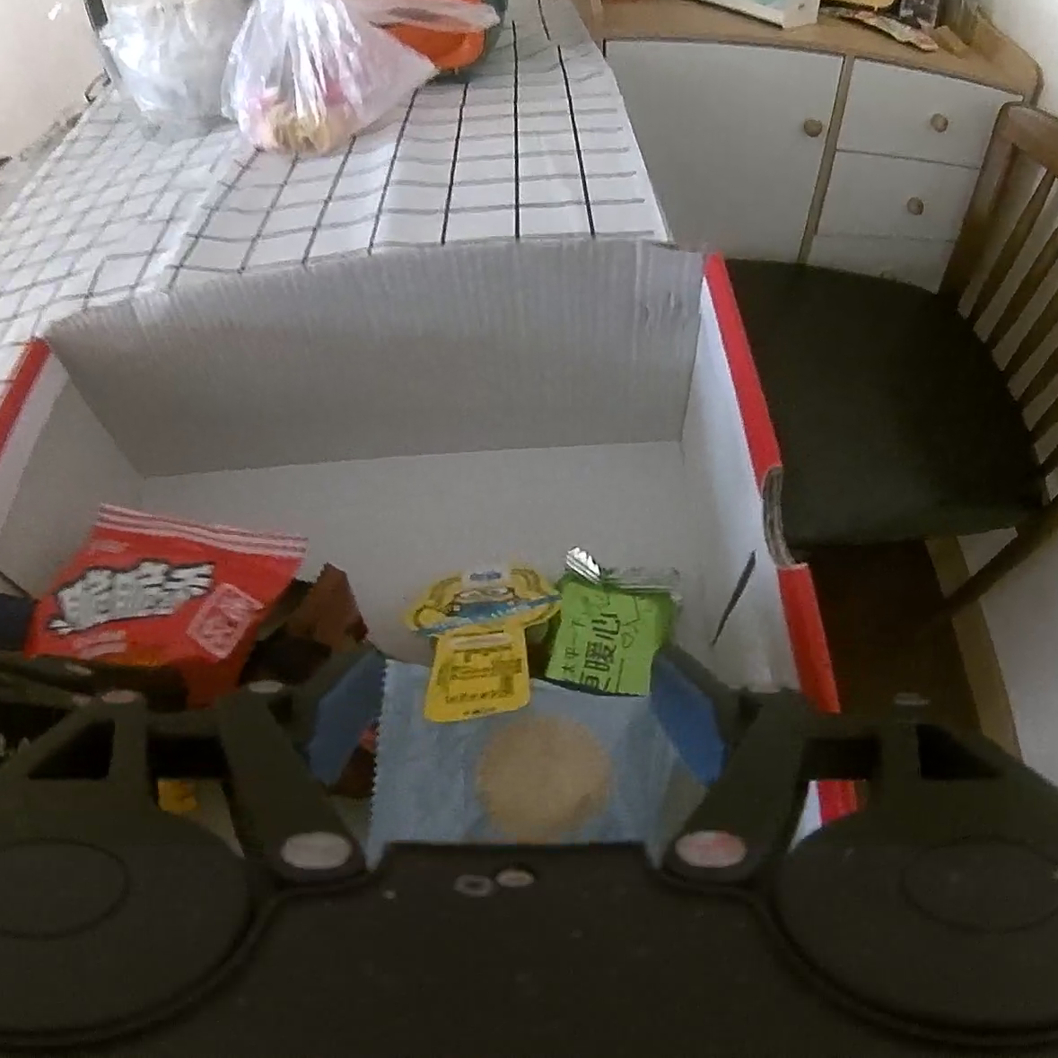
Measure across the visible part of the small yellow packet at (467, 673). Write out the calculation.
Real span ~ 2.7 cm
Opposite edges: (430, 678), (529, 667)
Span in pixels = sqrt((529 - 430)**2 + (678 - 667)**2) = 100 px
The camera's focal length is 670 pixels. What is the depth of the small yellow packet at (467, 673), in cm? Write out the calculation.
Distance = focal length * real span / span in pixels = 670 * 2.7 / 100 = 18.1 cm
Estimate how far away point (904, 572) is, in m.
1.003
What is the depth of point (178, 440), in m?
0.287
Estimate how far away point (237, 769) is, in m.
0.068
